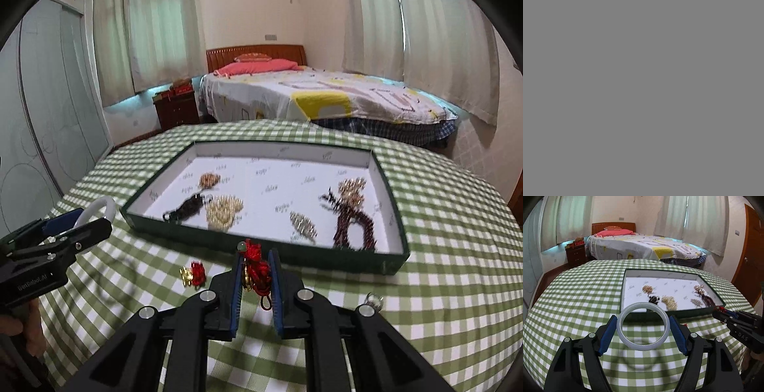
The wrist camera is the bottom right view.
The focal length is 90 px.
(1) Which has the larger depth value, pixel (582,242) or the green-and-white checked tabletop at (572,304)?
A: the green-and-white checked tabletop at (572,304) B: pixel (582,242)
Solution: B: pixel (582,242)
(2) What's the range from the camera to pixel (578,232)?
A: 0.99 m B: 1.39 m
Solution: B: 1.39 m
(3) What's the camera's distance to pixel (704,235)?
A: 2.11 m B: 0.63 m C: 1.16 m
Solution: C: 1.16 m
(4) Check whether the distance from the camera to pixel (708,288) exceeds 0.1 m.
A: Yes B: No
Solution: A: Yes
